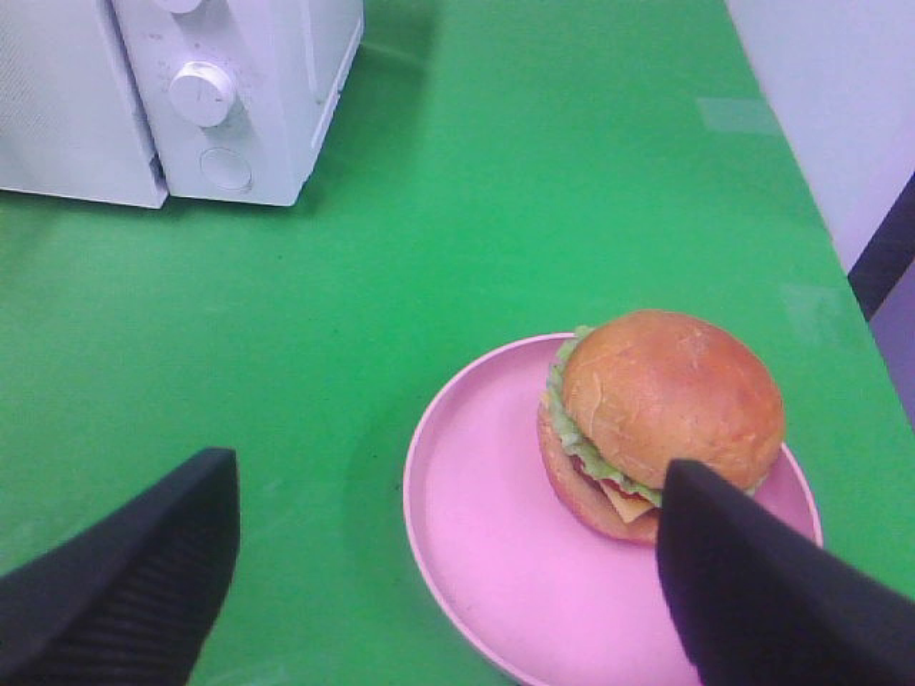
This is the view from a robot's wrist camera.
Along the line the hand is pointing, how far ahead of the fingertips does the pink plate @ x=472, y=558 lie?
~194 mm
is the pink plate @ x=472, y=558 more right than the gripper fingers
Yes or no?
yes
